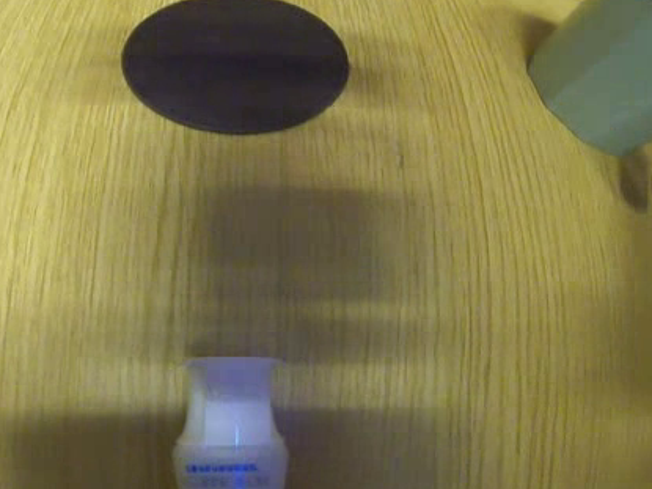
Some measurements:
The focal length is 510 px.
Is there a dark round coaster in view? Yes
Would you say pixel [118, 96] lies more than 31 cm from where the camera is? No
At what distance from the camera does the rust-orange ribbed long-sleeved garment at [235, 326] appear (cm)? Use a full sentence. I can't find the rust-orange ribbed long-sleeved garment in this picture.
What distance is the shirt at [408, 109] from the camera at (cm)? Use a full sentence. I can't tell, because I don't see any shirt.
